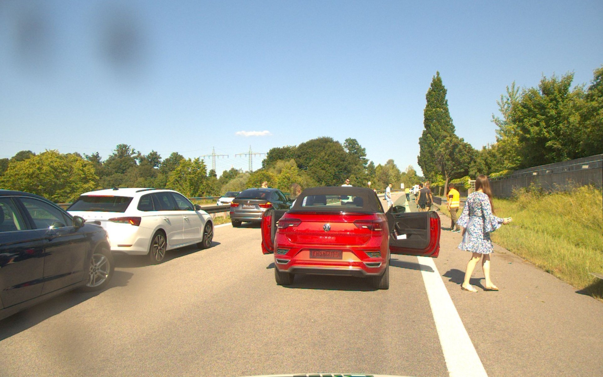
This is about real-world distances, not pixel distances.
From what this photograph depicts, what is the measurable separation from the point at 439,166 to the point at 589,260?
44.9 meters

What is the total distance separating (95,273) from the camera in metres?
7.39

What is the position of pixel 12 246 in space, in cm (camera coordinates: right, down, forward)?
(-305, 60, 526)

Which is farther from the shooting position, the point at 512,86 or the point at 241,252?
the point at 512,86

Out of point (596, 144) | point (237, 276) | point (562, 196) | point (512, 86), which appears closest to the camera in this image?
point (237, 276)

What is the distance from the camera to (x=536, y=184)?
28.7 meters

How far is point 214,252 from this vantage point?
1184 centimetres

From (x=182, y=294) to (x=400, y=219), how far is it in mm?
4306

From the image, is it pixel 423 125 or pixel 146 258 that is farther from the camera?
pixel 423 125

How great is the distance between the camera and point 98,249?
24.3ft

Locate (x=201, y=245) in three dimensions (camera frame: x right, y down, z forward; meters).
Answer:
(-2.59, 1.41, 12.48)

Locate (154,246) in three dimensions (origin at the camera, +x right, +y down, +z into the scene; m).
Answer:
(-3.01, 1.16, 10.05)

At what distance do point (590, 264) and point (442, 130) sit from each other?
55232 mm

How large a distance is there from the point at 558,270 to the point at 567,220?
1004cm

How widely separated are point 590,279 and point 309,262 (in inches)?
187

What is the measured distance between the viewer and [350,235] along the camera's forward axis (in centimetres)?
732

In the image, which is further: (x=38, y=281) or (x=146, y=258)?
(x=146, y=258)

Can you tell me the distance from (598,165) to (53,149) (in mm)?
42987

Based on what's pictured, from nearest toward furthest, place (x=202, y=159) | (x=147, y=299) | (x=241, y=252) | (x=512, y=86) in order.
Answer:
1. (x=147, y=299)
2. (x=241, y=252)
3. (x=512, y=86)
4. (x=202, y=159)

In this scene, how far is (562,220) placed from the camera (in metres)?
18.7

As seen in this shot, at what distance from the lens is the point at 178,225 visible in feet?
35.9

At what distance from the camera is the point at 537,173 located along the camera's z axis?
92.9ft

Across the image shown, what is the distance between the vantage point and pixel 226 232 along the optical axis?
1694 cm
